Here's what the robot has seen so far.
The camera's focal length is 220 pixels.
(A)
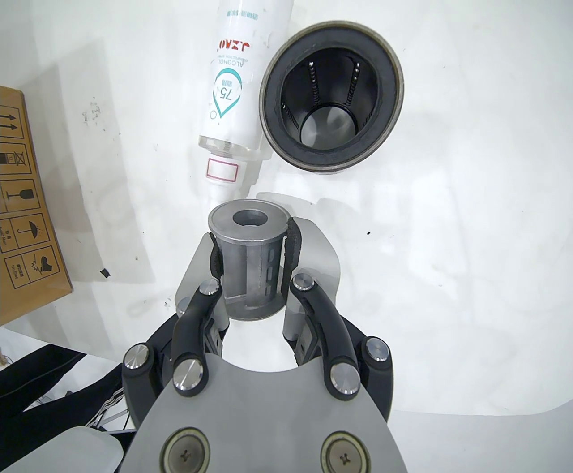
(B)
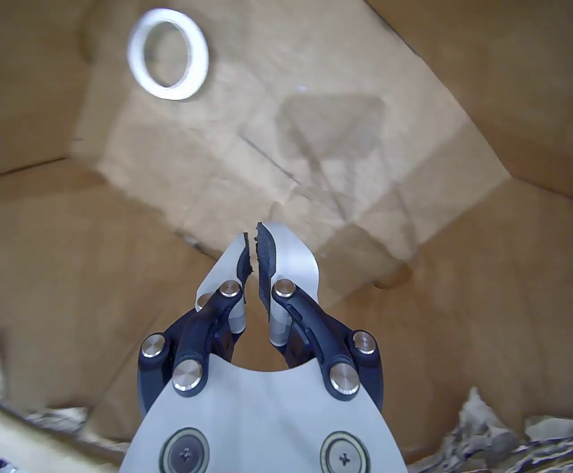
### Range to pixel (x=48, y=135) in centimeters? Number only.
14.8

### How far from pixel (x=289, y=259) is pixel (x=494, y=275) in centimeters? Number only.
14.4

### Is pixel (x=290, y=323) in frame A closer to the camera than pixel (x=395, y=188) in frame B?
Yes.

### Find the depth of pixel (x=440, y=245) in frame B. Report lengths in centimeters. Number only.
17.2

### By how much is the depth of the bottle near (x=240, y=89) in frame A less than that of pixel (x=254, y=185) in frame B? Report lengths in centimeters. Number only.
6.3

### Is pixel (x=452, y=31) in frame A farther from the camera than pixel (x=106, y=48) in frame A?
No.

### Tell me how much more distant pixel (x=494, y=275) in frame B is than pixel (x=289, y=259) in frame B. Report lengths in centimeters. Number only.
3.2

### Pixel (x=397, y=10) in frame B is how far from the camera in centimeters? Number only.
10.3

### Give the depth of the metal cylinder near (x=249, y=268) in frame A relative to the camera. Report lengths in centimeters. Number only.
11.2

